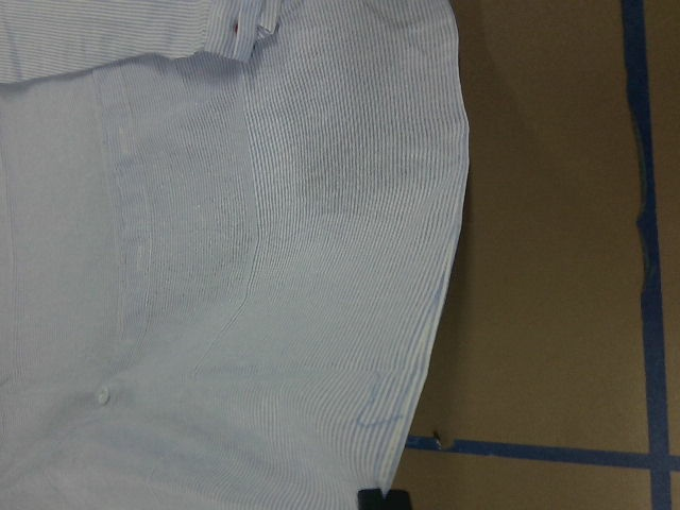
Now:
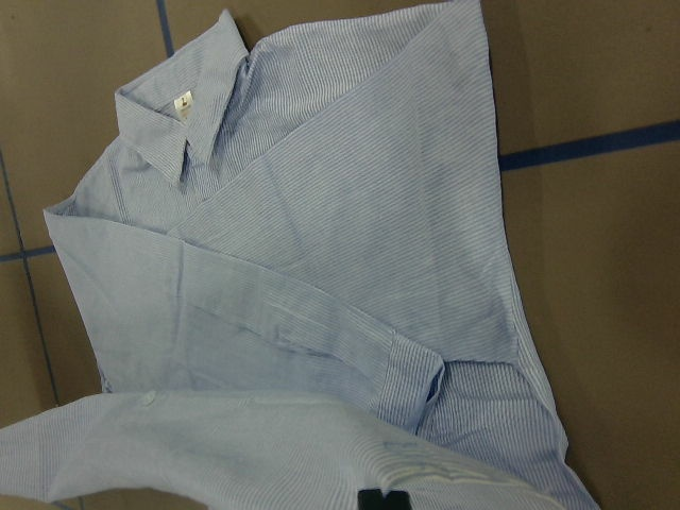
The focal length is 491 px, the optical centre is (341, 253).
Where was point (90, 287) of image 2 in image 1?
out of view
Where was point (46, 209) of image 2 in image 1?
out of view
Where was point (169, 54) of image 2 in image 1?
out of view
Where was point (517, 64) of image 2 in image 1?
out of view
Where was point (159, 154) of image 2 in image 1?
out of view
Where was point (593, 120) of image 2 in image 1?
out of view
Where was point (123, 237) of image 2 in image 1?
out of view
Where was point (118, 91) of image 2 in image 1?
out of view
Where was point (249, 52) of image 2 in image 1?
out of view
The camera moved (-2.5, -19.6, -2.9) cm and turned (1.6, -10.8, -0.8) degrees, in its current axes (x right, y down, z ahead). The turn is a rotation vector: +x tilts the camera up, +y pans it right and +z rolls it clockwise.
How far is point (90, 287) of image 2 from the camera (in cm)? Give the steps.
Same point in image 1: out of view, so can't triangulate
Depth ~ 59.3 cm
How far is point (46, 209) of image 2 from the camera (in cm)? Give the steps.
Same point in image 1: out of view, so can't triangulate
Depth ~ 61.5 cm
